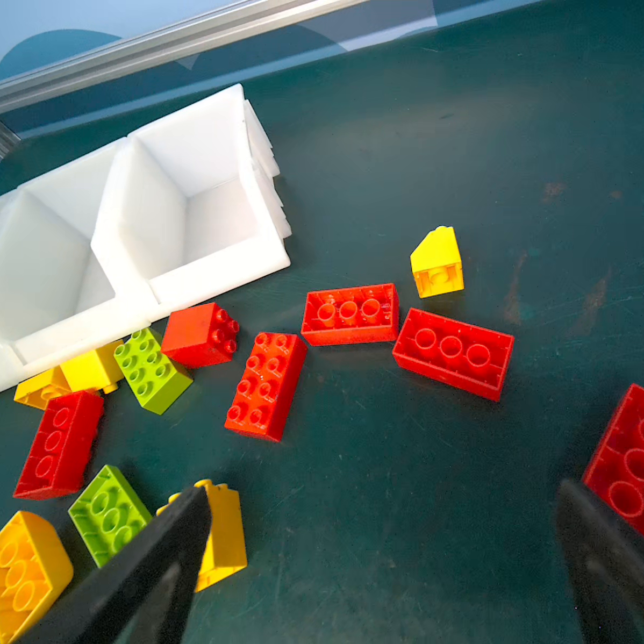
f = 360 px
Operator: Swiping the green brick at (110, 516) toward the gripper: left or right, from the camera's view? Return JSON.
Robot: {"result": "right"}
Operator: If y grows downward from the top of the photo, does the yellow brick at (436, 265) have a smaller y than the green brick at (110, 516)? Return JSON.
Robot: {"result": "yes"}
Operator: To get the green brick at (110, 516) closer to the gripper, should someone slide it right or left in the camera image? Return JSON.
Robot: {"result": "right"}
